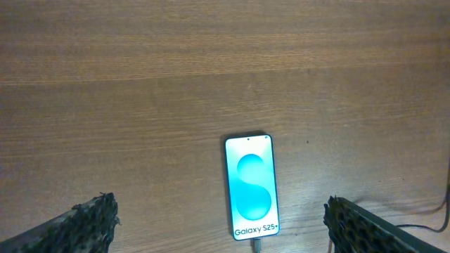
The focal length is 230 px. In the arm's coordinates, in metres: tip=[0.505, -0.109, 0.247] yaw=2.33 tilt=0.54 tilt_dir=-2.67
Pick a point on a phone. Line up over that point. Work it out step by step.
Phone: pixel (253, 186)
Spot straight below the gripper: (196, 158)
Gap right in the picture ≈ 0.088 m
Gap up in the picture ≈ -0.044 m
Picture right, in the arm's axes = (cos(yaw), sin(yaw)) = (cos(2.33), sin(2.33)) = (-0.688, 0.725)
Picture up, in the arm's axes = (-sin(yaw), cos(yaw)) = (-0.725, -0.688)
Move = gap right · picture right + gap up · picture up = 0.088 · (-0.688, 0.725) + (-0.044) · (-0.725, -0.688) = (-0.029, 0.094) m
Target = tip + move = (0.505, -0.109) + (-0.029, 0.094) = (0.476, -0.015) m
Length of the move = √((-0.029)² + 0.094²) = 0.098 m
Lined up before the move (within 0.02 m)? 0.098 ≥ 0.02, so no
